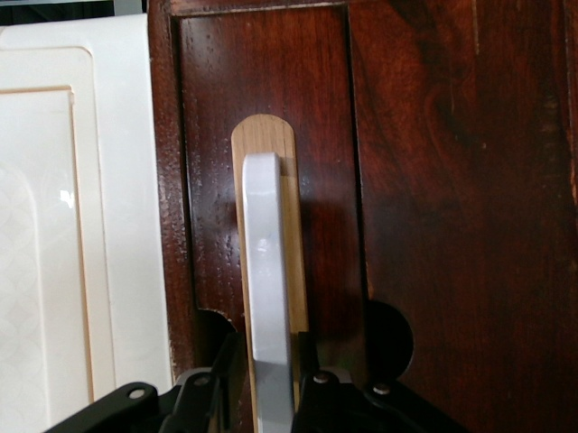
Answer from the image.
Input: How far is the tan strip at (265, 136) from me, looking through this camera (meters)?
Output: That's 0.158 meters.
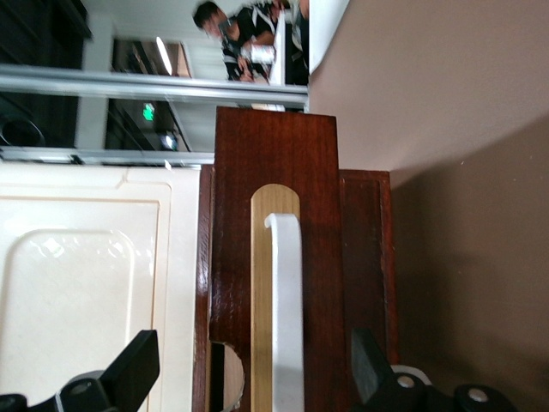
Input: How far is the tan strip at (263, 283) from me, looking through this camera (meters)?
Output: That's 0.186 meters.
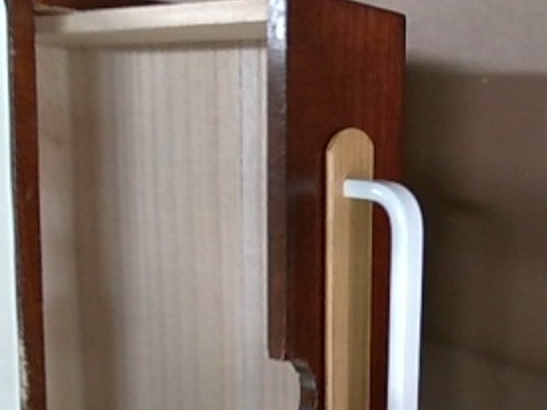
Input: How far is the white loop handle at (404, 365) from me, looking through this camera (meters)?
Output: That's 0.308 meters.
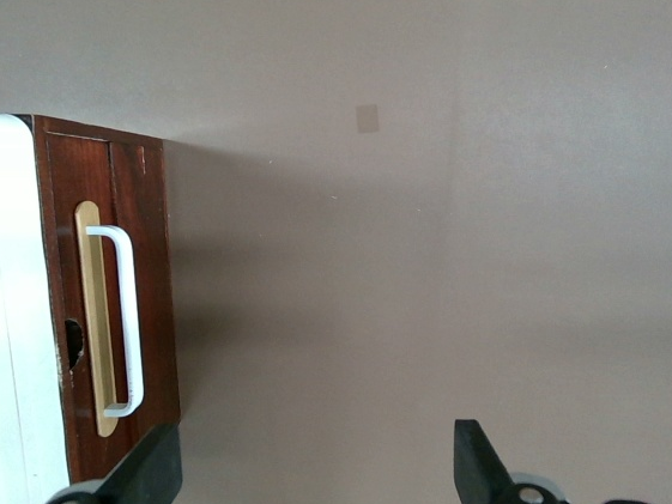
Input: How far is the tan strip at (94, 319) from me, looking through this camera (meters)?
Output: That's 0.396 meters.
